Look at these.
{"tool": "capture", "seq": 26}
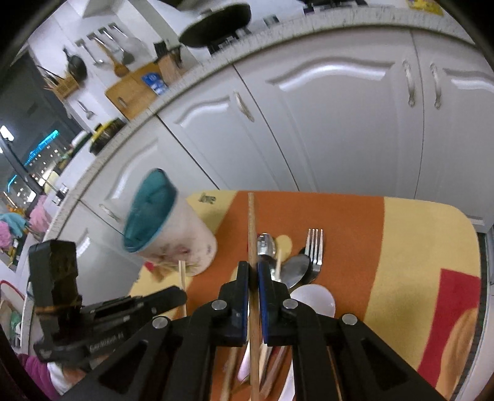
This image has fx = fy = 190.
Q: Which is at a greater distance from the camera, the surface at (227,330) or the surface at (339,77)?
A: surface at (339,77)
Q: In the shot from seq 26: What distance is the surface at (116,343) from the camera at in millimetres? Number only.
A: 90
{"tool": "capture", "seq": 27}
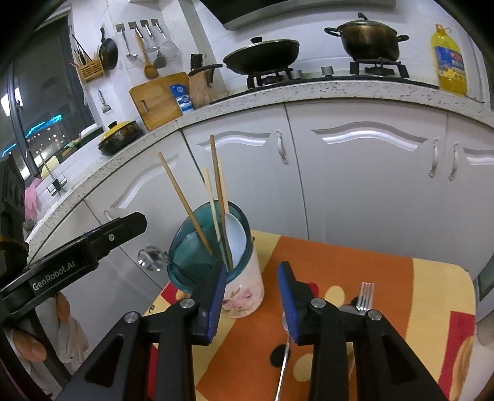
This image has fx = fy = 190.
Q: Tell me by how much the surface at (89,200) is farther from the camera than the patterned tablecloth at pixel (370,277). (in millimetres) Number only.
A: 194
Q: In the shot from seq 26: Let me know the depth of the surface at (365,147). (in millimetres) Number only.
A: 421
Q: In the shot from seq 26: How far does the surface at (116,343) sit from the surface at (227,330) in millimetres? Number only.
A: 99
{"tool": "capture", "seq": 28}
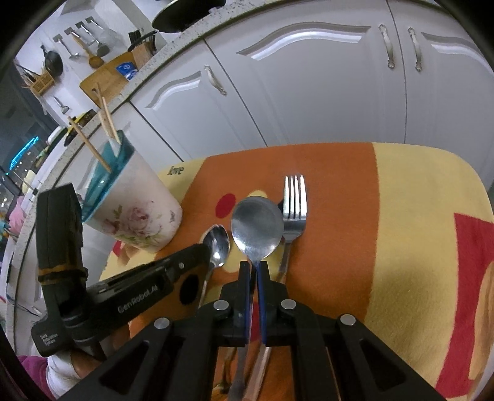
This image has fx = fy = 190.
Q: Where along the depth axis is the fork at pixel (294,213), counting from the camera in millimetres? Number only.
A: 176
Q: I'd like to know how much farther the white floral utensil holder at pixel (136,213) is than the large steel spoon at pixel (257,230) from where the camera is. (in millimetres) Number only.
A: 48
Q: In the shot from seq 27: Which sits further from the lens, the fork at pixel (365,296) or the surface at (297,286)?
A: fork at pixel (365,296)
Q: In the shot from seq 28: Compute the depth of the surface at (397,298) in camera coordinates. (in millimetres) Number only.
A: 98
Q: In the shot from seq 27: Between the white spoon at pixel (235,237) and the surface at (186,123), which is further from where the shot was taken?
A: surface at (186,123)
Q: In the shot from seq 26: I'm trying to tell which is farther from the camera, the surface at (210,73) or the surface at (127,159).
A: surface at (127,159)
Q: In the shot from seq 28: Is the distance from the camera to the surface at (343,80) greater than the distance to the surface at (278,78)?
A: No
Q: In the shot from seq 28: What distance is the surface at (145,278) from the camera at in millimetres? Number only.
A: 96
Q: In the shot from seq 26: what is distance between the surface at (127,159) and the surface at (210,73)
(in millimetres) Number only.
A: 446
